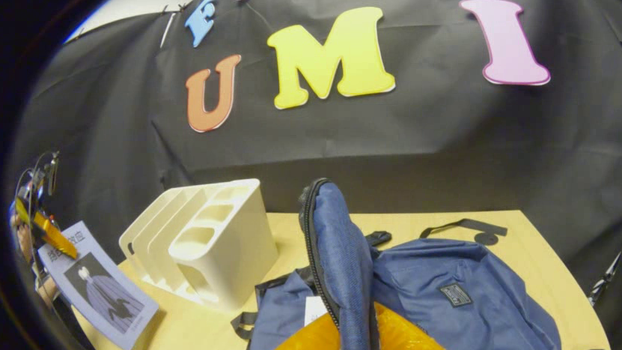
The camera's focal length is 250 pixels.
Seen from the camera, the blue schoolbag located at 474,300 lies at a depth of 23.4 cm.
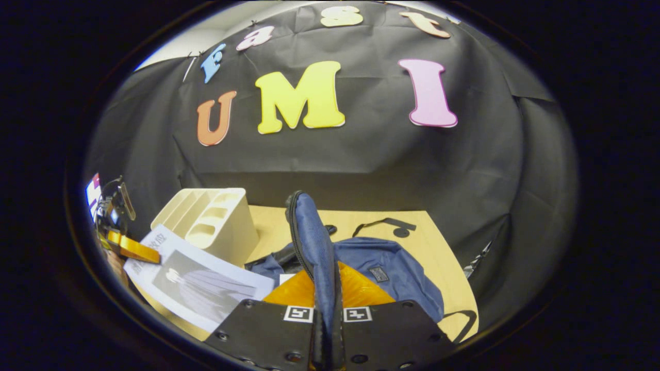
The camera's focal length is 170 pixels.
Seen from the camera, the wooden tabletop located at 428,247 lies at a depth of 41.5 cm.
